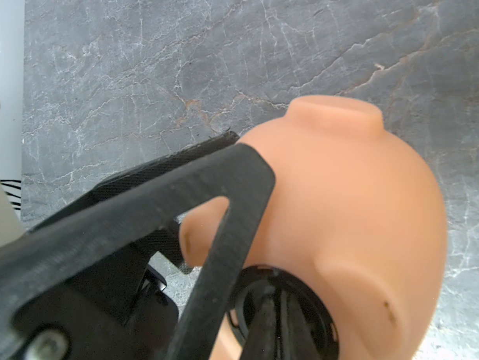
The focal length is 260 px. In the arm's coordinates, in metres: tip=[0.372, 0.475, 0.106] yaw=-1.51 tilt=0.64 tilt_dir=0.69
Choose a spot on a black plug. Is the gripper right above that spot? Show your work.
Black plug: at (320, 312)
Where the gripper would land: (332, 241)
Gap right in the image ≈ 0.016 m (measured in the arm's xy plane; from this camera angle, the point appears left of the landing spot)
Gap up in the image ≈ 0.005 m (measured in the arm's xy plane; from this camera angle, the point appears below the landing spot)
Image right, in the arm's axes = (cos(yaw), sin(yaw)) = (cos(-1.51), sin(-1.51)) = (0.061, -0.998)
Image up, in the arm's axes = (-sin(yaw), cos(yaw)) = (0.998, 0.061)
Move = gap right × image right + gap up × image up = 0.016 × (0.061, -0.998) + 0.005 × (0.998, 0.061) = (0.006, -0.016) m
Target = tip + move = (0.372, 0.475) + (0.006, -0.016) = (0.378, 0.459) m
Distance to move = √(0.006² + (-0.016)²) = 0.017 m
Lined up (within 0.02 m)? 0.017 < 0.02, so yes
